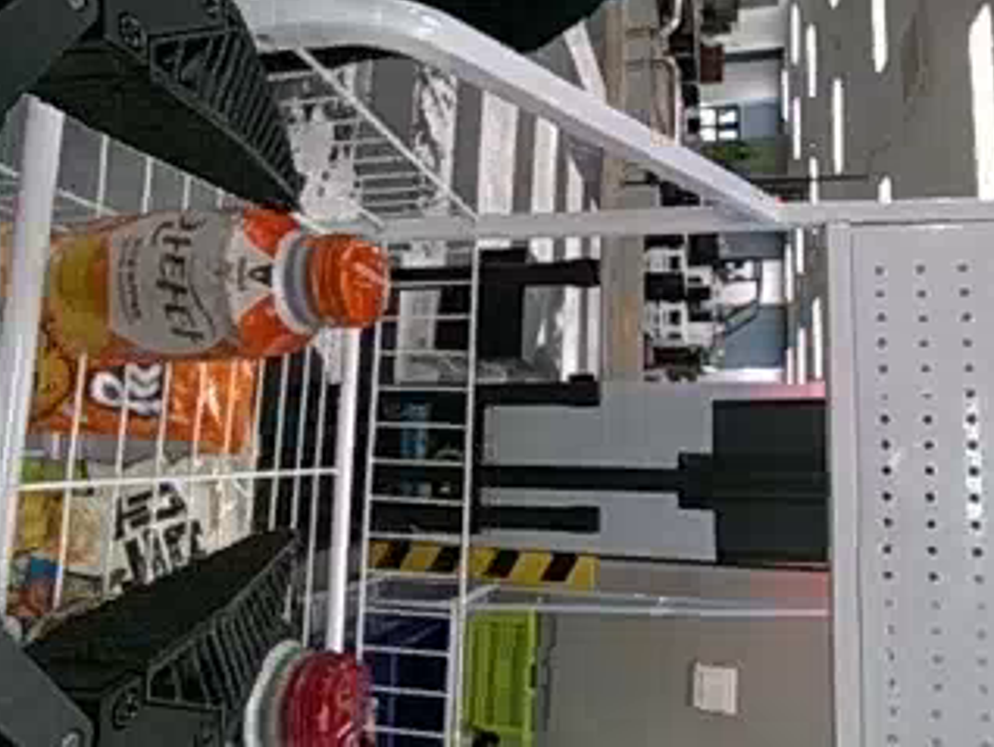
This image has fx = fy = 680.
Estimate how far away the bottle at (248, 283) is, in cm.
27.0
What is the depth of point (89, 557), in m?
0.42
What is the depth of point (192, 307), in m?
0.26
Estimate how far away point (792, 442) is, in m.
1.37
